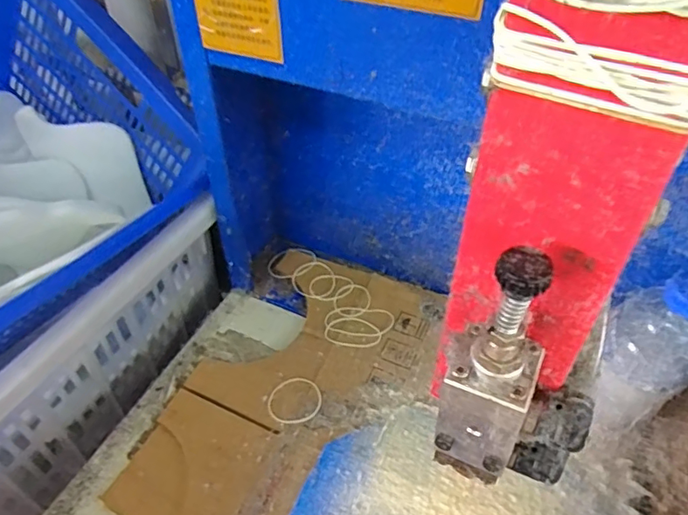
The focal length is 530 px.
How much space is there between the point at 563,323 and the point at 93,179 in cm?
66.6

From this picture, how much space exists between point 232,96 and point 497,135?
443 mm

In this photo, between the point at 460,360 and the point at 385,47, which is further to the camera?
the point at 385,47

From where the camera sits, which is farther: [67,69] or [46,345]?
[67,69]

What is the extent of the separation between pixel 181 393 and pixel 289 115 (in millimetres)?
330

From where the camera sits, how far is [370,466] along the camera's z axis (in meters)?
0.511

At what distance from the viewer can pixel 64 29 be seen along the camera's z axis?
660 millimetres

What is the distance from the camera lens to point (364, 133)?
22.72 inches

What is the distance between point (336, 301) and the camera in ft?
2.179

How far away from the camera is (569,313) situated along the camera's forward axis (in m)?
0.215

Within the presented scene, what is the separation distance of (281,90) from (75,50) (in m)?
0.306

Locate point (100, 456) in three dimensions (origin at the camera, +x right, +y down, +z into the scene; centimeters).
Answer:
(-24.7, 20.2, 53.1)

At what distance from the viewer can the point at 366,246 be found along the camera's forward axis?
2.230 feet

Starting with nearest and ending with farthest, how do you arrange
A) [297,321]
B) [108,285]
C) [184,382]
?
[108,285], [184,382], [297,321]

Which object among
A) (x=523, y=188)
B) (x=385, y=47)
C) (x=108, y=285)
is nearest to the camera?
(x=523, y=188)

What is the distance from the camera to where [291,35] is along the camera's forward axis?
0.412m

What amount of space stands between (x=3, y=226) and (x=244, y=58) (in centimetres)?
35.6

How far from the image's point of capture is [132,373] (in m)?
0.659

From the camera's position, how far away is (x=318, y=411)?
21.80 inches

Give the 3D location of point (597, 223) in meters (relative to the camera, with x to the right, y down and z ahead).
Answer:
(0.086, -0.011, 0.183)

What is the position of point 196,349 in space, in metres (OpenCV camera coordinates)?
(-0.175, 0.109, 0.624)

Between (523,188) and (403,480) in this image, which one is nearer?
(523,188)

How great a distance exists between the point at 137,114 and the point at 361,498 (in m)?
0.535
